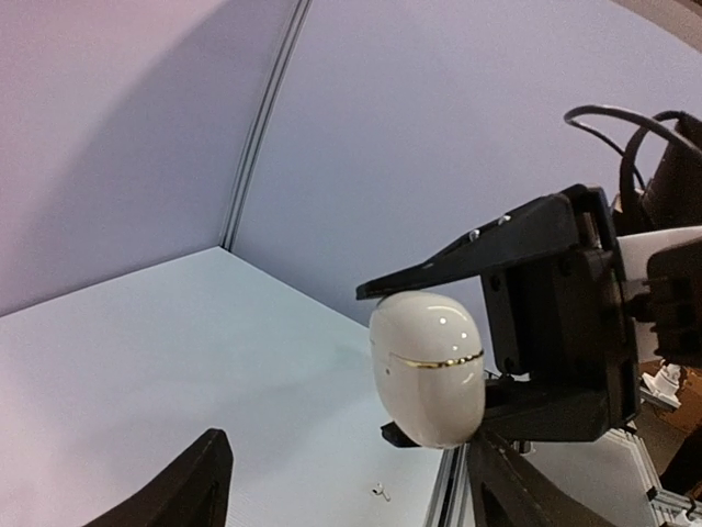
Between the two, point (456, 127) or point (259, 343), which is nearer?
point (259, 343)

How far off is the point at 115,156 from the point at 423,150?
62.2 centimetres

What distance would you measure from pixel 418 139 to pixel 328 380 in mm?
533

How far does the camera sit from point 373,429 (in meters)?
0.559

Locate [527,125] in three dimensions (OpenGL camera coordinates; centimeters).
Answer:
(38.0, 28.0, -69.4)

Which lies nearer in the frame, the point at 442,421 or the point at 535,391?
the point at 442,421

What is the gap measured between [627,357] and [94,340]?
0.643 m

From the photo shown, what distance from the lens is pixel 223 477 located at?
0.084 metres

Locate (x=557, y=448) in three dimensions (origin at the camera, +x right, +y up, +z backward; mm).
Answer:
(445, -402, -633)

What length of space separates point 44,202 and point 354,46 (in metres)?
0.721

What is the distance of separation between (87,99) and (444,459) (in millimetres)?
810

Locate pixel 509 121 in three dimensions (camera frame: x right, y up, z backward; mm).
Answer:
(344, 290, -706)

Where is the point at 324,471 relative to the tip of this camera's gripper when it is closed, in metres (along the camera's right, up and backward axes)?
(-0.032, -0.238, -0.359)

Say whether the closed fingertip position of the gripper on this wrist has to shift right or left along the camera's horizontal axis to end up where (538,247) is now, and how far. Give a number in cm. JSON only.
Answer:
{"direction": "right", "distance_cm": 6.4}

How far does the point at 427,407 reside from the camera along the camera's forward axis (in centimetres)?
8.7

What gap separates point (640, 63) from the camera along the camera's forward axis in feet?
1.829

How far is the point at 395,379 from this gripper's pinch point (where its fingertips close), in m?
0.024

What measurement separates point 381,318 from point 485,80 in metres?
0.775

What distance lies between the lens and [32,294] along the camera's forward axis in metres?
0.481

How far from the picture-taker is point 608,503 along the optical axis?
1.630 ft

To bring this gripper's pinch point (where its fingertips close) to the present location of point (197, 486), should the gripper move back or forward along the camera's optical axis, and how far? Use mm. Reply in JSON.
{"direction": "back", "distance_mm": 26}

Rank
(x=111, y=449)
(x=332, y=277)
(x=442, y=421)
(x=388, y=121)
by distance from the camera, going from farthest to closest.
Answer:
(x=332, y=277)
(x=388, y=121)
(x=111, y=449)
(x=442, y=421)

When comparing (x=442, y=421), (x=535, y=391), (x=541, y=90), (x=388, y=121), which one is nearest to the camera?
(x=442, y=421)

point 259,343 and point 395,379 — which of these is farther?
point 259,343

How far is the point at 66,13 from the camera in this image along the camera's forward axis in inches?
13.15

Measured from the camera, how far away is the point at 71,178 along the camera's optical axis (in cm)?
48.3

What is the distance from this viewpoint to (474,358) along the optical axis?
0.088 metres
